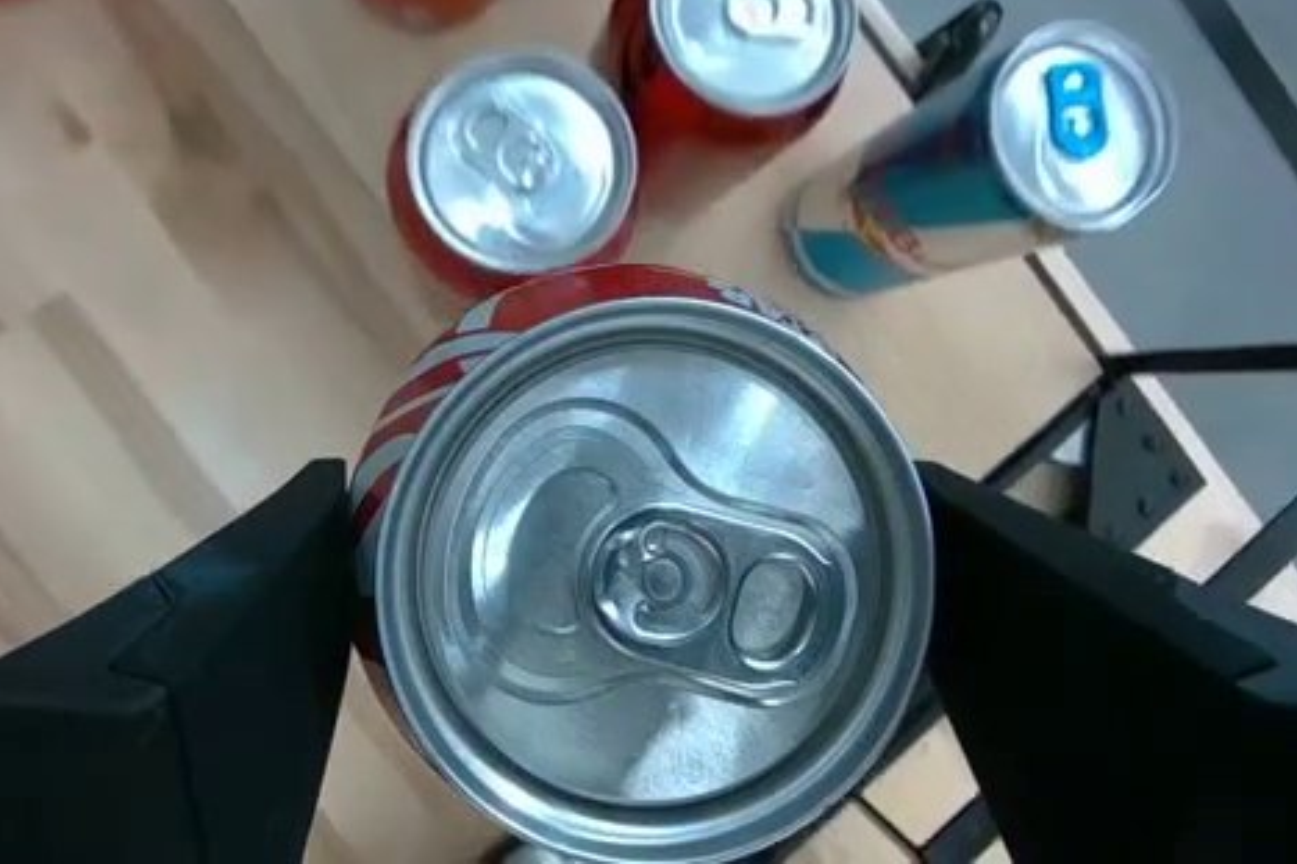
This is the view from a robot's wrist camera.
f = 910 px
With x increasing toward the image's left edge, which of the Coca-Cola can @ [645, 534] or the Red Bull can @ [1023, 165] has the smaller x?
Answer:
the Red Bull can
If the photo were flipped vertically, which side would the Red Bull can @ [1023, 165] be on, left or right?
Answer:
right
